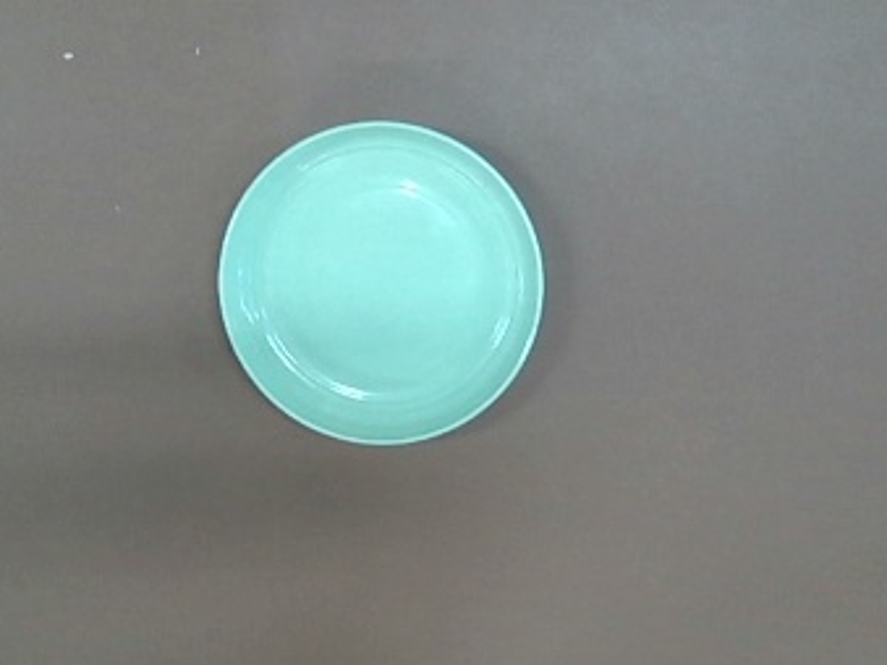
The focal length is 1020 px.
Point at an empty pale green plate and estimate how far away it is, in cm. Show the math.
Pixel: (380, 286)
Opposite edges: (266, 168), (497, 399)
Size in the image = √((497 - 266)² + (399 - 168)²) = 327 px
True size ≈ 20.0 cm
Depth = focal length · true size / size in the image = 1020 · 20.0 / 327 = 62.4 cm
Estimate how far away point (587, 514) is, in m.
0.66
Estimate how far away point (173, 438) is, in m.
0.67
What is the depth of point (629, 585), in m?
0.67
